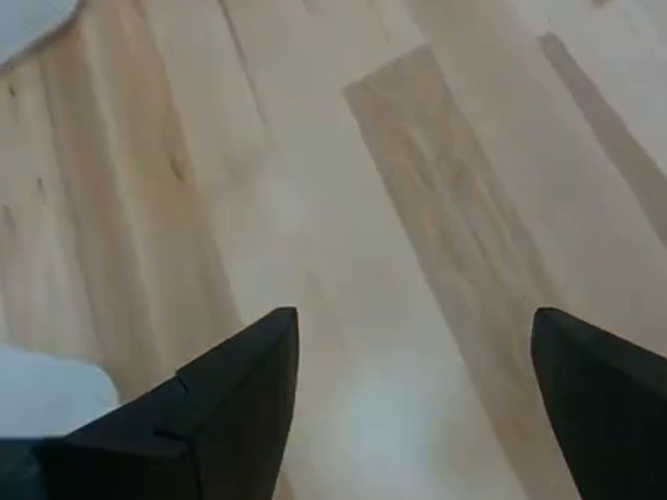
At what distance from the camera does the spot at pixel (190,49) appear, in millimetres?
307 millimetres

At what distance from the camera does the spot at pixel (477,405) appear, in millimetres?
211 millimetres

At what distance from the camera does the spot at pixel (461,115) appear, in millimetres?
242 millimetres

At what distance from the camera does the spot at pixel (127,365) appear, in millimetres?
272 millimetres

At what distance from the camera does the spot at pixel (439,59) appear, in millimetres?
253 millimetres

At what distance from the camera does the spot at pixel (305,370) appear, in millimetres?
240 millimetres

Is the spot at pixel (280,257) less than 600 millimetres away from where the picture was taken?
yep

how far is it the spot at pixel (280,257) to the spot at pixel (190,49)
I need it in millimetres.
139 millimetres

